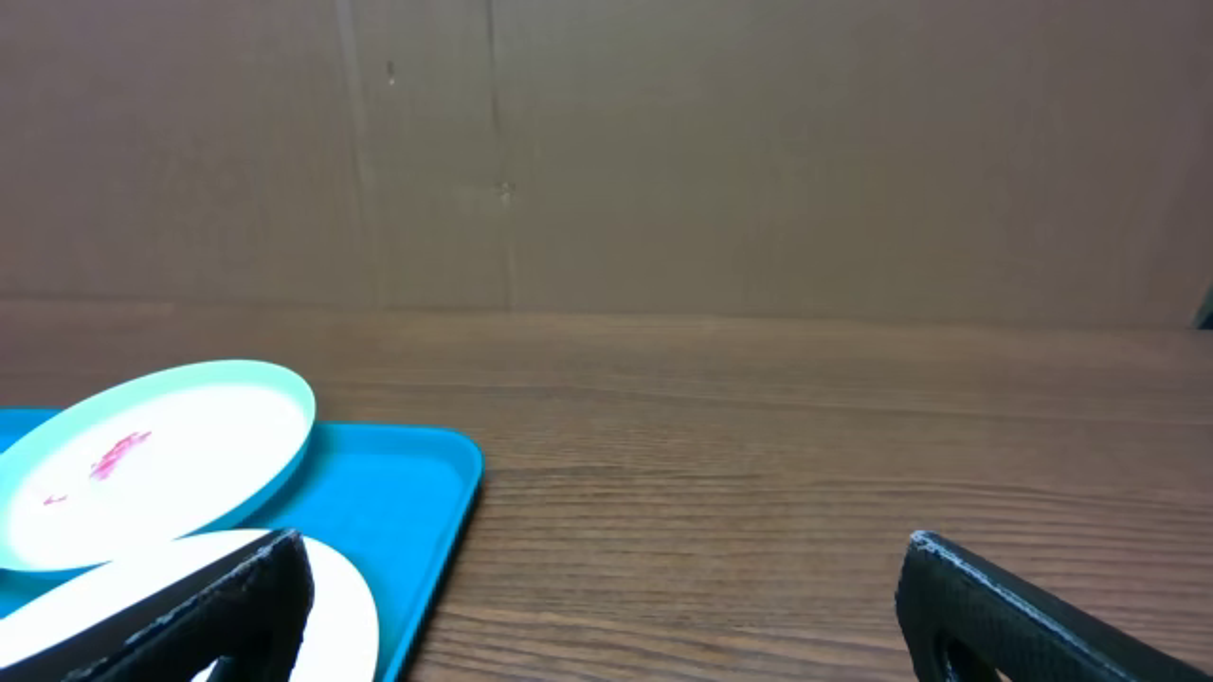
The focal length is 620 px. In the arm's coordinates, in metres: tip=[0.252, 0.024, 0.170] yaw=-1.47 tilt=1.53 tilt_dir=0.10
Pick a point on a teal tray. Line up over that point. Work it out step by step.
Teal tray: at (410, 502)
Where the gripper would land: below the image
Gap right in the image ≈ -0.121 m
Gap up in the image ≈ 0.219 m
Image right, in the arm's axes = (cos(yaw), sin(yaw)) = (cos(-1.47), sin(-1.47)) = (0.101, -0.995)
Image up, in the arm's axes = (-sin(yaw), cos(yaw)) = (0.995, 0.101)
Move = gap right × image right + gap up × image up = -0.121 × (0.101, -0.995) + 0.219 × (0.995, 0.101) = (0.206, 0.143) m
Target = tip + move = (0.252, 0.024) + (0.206, 0.143) = (0.458, 0.167) m
Distance to move = √(0.206² + 0.143²) = 0.251 m
Lined up before moving (within 0.02 m)? 0.251 ≥ 0.02, so no
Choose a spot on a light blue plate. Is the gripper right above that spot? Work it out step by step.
Light blue plate: at (163, 455)
Where the gripper would land: below the image
Gap right in the image ≈ -0.293 m
Gap up in the image ≈ 0.255 m
Image right, in the arm's axes = (cos(yaw), sin(yaw)) = (cos(-1.47), sin(-1.47)) = (0.101, -0.995)
Image up, in the arm's axes = (-sin(yaw), cos(yaw)) = (0.995, 0.101)
Move = gap right × image right + gap up × image up = -0.293 × (0.101, -0.995) + 0.255 × (0.995, 0.101) = (0.224, 0.317) m
Target = tip + move = (0.252, 0.024) + (0.224, 0.317) = (0.476, 0.341) m
Distance to move = √(0.224² + 0.317²) = 0.388 m
Lined up (within 0.02 m)? 0.388 ≥ 0.02, so no
